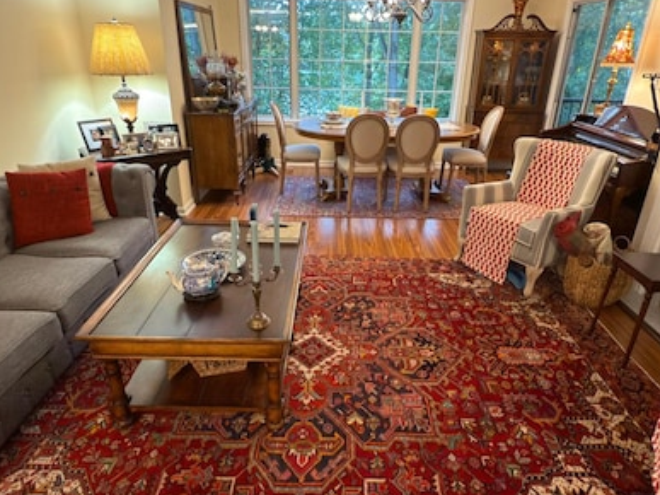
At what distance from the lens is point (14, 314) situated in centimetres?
190

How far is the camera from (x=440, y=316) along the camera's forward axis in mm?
2719

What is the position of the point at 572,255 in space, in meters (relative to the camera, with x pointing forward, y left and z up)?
(2.81, -1.50, -0.05)

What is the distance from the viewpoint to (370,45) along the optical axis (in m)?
5.91

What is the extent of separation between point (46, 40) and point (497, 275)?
3659mm

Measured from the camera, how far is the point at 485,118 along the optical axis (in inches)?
208

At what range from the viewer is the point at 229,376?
2.02m

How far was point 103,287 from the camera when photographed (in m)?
2.37

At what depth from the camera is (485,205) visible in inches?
131

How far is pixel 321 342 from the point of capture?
245 cm

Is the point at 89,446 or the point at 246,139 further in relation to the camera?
the point at 246,139

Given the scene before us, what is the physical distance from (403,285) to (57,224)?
2.14 meters

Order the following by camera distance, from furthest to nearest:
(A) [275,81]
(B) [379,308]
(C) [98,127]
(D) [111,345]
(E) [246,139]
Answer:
1. (A) [275,81]
2. (E) [246,139]
3. (C) [98,127]
4. (B) [379,308]
5. (D) [111,345]

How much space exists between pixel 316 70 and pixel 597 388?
513cm

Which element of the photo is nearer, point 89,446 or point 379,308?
point 89,446

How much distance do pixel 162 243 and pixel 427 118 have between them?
259 cm

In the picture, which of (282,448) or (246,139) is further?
(246,139)

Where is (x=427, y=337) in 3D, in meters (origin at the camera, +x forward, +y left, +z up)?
(2.52, -0.54, -0.50)

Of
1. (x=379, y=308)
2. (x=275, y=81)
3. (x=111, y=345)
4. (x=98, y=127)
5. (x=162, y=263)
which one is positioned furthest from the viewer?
(x=275, y=81)

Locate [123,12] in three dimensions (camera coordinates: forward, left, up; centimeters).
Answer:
(374, 166, 189)

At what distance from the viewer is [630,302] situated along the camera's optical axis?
112 inches

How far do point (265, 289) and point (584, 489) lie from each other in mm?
1460

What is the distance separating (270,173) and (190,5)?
2.03 metres
